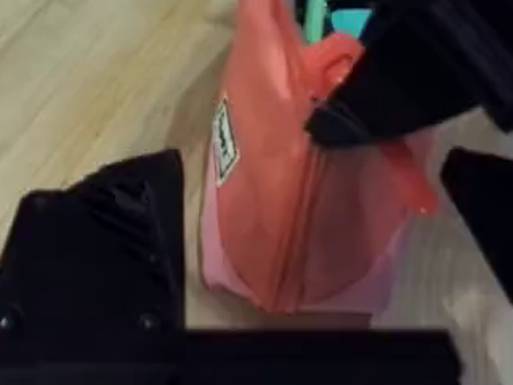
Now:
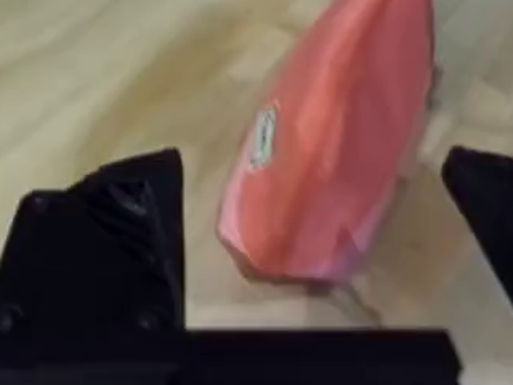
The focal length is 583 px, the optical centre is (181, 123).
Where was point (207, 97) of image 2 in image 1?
[155, 112]
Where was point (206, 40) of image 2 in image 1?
[133, 54]
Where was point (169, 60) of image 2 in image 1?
[98, 84]
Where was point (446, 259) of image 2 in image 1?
hidden
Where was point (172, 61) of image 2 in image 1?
[102, 85]
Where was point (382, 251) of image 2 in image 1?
[412, 224]
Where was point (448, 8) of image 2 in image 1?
out of view
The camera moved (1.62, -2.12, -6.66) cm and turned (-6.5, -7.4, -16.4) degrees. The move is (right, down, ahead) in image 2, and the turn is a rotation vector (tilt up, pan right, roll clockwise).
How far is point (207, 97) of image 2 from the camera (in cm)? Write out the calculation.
Same point in image 1: (155, 112)
Lens distortion: small
Without the rotation = (155, 112) rotated by (6.5, 7.4, 16.4) degrees = (243, 50)
Shift in y = 50 - 97 = -47 px
Pixels from centre = 50 - 123 = -73 px
Depth = (focal length × move down - pixels from centre × move ahead) / shift = (583 × (-2.12) - (-73) × (-6.66)) / (-47) = (-1235.96 - 486.18) / (-47) = -1722.14 / (-47) = 36.6 cm
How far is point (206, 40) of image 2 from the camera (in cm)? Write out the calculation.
Same point in image 1: (133, 54)
Lens distortion: small
Without the rotation = (133, 54) rotated by (6.5, 7.4, 16.4) degrees = (239, -14)
Shift in y = -14 - 40 = -54 px
Pixels from centre = -14 - 123 = -137 px
Depth = (focal length × move down - pixels from centre × move ahead) / shift = (583 × (-2.12) - (-137) × (-6.66)) / (-54) = (-1235.96 - 912.42) / (-54) = -2148.38 / (-54) = 39.8 cm
